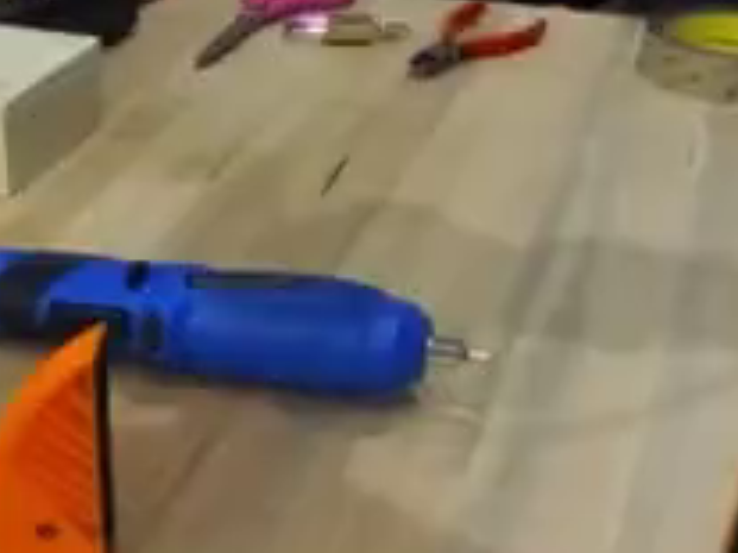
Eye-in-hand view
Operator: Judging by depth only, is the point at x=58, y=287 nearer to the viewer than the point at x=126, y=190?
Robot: Yep
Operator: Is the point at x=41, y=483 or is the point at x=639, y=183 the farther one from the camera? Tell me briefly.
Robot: The point at x=639, y=183.
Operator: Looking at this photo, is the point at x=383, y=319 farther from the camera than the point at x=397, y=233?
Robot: Nope
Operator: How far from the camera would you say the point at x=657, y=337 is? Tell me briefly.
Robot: 58.0 centimetres, roughly.
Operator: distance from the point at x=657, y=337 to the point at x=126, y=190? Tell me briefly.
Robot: Around 27.6 centimetres.
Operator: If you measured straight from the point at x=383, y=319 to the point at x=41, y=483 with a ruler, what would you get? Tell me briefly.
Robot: About 15.3 centimetres, straight-line.
